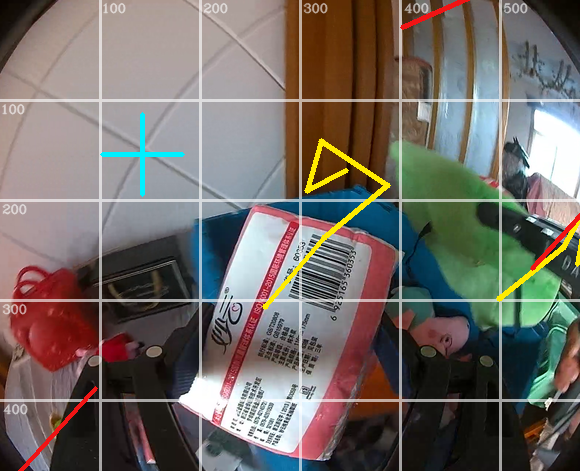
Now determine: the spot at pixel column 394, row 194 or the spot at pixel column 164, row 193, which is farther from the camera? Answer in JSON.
{"answer": "spot at pixel column 394, row 194"}
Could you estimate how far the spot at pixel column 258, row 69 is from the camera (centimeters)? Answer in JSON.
{"answer_cm": 54.5}
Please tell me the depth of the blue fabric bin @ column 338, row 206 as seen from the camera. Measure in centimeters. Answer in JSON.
{"answer_cm": 54.3}
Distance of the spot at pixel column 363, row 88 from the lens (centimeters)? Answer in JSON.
{"answer_cm": 63.2}
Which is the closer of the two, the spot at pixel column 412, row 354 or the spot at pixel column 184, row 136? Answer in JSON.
{"answer": "spot at pixel column 412, row 354"}
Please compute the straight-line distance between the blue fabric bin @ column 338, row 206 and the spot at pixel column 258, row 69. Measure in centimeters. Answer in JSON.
{"answer_cm": 48.0}
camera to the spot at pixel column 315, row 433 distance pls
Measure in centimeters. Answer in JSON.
{"answer_cm": 6.5}
